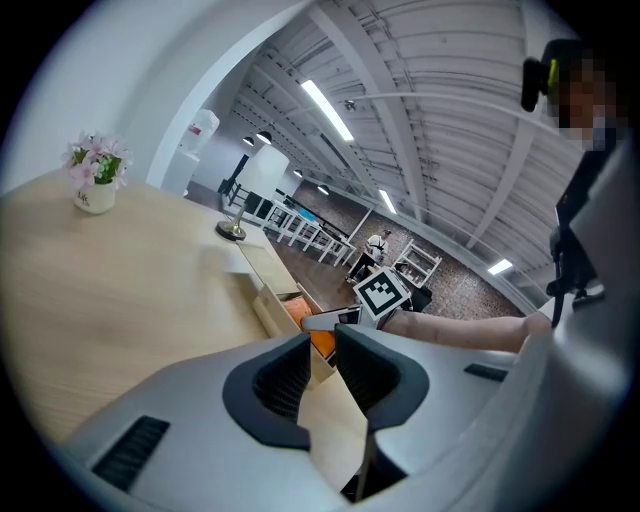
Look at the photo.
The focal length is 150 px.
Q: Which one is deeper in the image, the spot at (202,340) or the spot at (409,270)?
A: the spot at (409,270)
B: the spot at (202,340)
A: A: the spot at (409,270)
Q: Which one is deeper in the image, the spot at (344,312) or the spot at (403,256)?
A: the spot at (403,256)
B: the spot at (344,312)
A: A: the spot at (403,256)
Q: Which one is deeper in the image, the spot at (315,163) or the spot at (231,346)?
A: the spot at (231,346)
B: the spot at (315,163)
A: B: the spot at (315,163)
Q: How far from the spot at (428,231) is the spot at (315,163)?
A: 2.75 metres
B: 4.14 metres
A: B: 4.14 metres
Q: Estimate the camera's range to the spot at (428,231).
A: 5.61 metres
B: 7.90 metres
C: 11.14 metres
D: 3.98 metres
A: D: 3.98 metres
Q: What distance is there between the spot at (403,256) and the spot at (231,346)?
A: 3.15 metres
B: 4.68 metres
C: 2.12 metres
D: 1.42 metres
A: B: 4.68 metres
